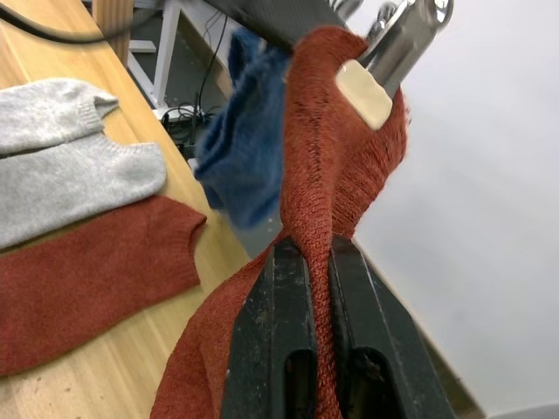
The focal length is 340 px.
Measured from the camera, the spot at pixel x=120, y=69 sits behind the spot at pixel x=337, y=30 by 12 inches.
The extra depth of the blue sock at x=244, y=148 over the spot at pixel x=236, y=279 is 2 inches.
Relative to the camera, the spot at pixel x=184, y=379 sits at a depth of 5 inches.
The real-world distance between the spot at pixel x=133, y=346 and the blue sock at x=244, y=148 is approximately 6 inches.
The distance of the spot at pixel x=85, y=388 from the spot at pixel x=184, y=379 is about 5 inches.
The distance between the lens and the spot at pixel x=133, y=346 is 9 inches.
